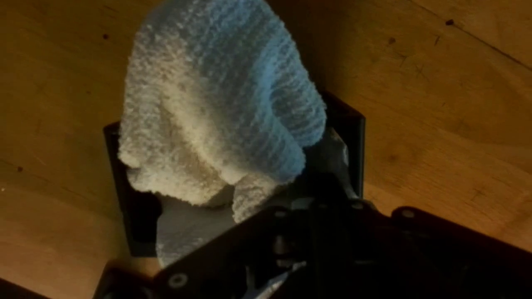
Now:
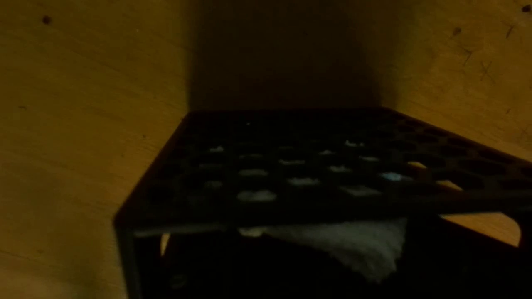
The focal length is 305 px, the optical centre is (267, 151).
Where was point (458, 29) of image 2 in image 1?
[392, 39]
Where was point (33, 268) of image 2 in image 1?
[88, 206]
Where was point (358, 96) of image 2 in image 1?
[315, 89]
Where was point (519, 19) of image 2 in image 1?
[444, 31]
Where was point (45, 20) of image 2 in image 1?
[104, 36]
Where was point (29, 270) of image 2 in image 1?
[85, 207]
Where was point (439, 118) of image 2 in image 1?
[384, 109]
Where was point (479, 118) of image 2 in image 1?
[418, 110]
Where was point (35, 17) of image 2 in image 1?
[98, 34]
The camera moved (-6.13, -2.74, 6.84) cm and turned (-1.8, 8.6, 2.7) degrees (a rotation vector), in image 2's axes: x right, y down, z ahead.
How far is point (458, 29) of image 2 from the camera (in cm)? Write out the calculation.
Match in image 1: (392, 39)
Lens distortion: small
Without the rotation = (392, 39) rotated by (1.8, -8.6, -2.7) degrees = (337, 29)
Disparity in x = 337 - 458 = -121 px
Pixels from centre = 337 - 267 = 70 px
Depth = (focal length * move right - pixels from centre * move ahead) / disparity = (305 * (-6.13) - 70 * 6.84) / (-121) = (-1869.65 - 478.8) / (-121) = -2348.45 / (-121) = 19.4 cm
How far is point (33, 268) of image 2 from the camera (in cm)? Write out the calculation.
Match in image 1: (88, 206)
Lens distortion: small
Without the rotation = (88, 206) rotated by (1.8, -8.6, -2.7) degrees = (24, 212)
Disparity in y = 212 - 268 = -56 px
Pixels from centre = 212 - 151 = 61 px
Depth = (focal length * move down - pixels from centre * move ahead) / disparity = (305 * (-2.74) - 61 * 6.84) / (-56) = (-835.7 - 417.24) / (-56) = -1252.94 / (-56) = 22.4 cm
